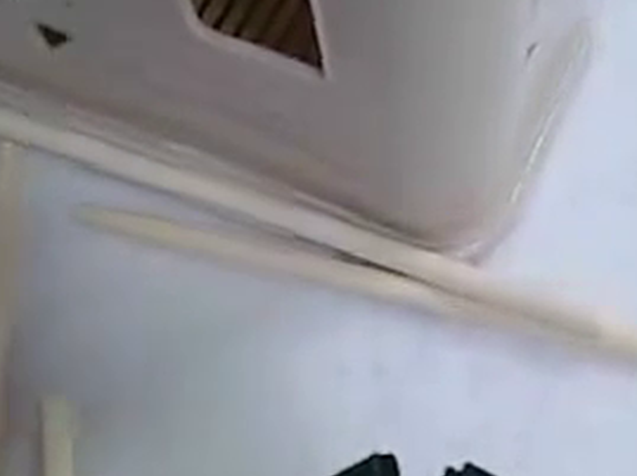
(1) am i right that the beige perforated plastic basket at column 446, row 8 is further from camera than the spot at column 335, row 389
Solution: nope
